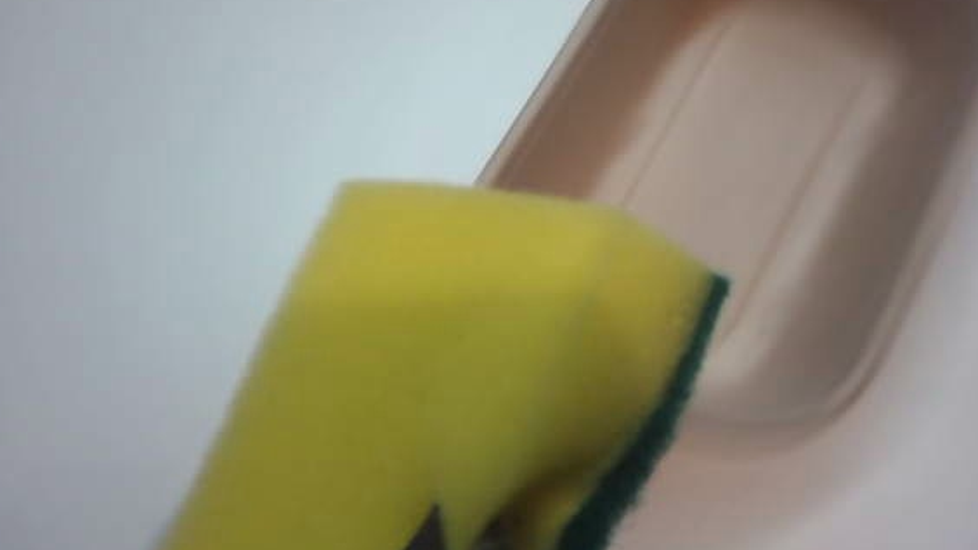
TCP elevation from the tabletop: 14.9 centimeters
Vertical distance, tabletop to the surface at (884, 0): 2.7 centimeters
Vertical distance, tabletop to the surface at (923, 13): 3.1 centimeters
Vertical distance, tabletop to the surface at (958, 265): 0.0 centimeters
